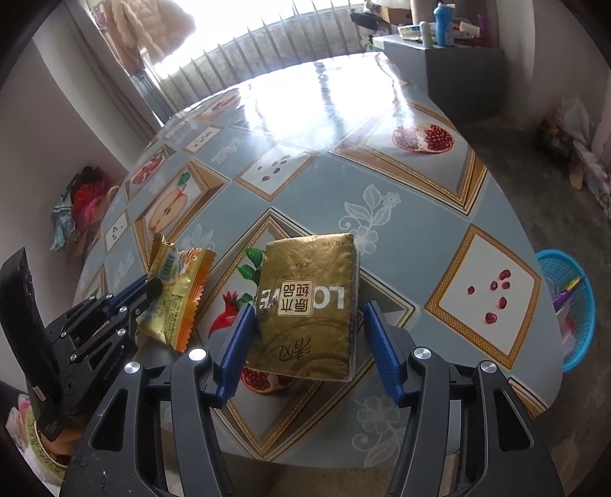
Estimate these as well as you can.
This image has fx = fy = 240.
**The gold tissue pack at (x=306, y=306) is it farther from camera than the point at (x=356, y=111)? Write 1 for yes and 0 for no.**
0

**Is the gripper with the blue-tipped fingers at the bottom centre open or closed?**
The gripper is open.

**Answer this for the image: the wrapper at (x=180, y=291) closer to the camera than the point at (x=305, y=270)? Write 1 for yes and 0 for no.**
0

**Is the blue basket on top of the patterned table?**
No, the blue basket is on the floor beside the table.

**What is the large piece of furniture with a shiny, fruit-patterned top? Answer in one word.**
Table

